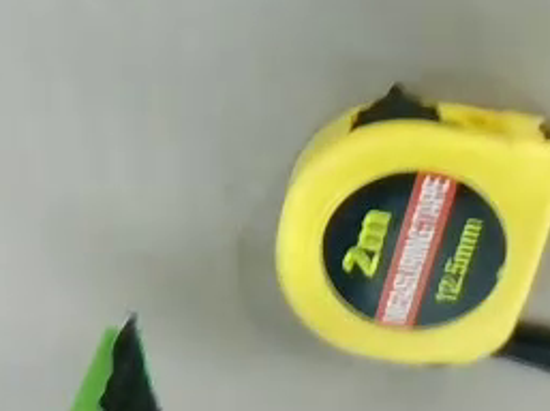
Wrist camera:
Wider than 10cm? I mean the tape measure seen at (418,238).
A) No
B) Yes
A)
